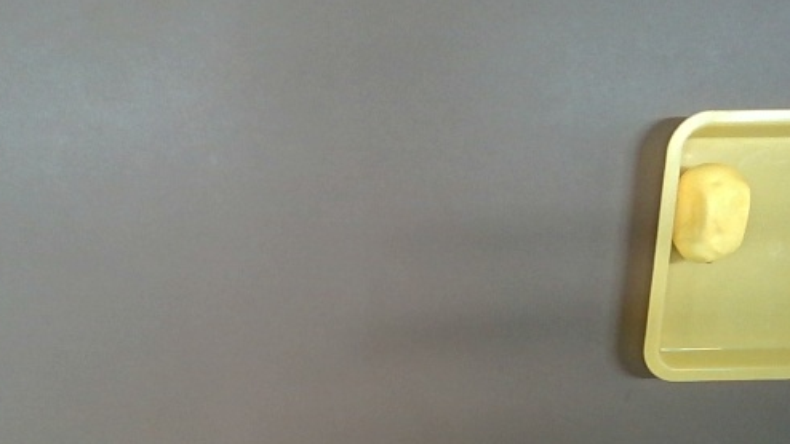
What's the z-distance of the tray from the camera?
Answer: The camera is 61.7 centimetres from the tray.
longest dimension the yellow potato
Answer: Best guess, 8.9 centimetres.
